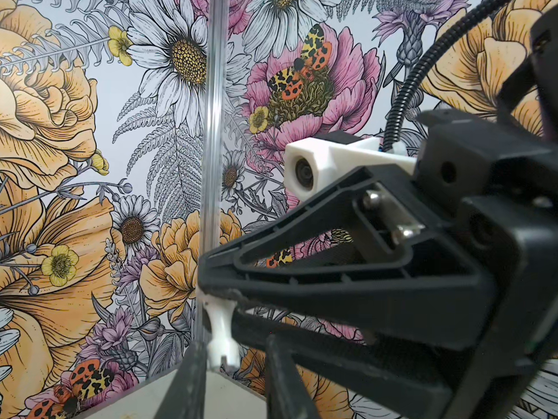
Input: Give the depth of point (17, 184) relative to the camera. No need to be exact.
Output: 0.41 meters
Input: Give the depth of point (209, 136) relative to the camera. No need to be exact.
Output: 0.74 meters
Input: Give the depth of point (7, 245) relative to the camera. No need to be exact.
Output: 0.40 meters
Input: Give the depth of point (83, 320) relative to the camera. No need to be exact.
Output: 0.51 meters
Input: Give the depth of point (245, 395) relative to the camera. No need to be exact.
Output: 0.60 meters
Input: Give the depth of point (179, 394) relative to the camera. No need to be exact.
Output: 0.07 meters
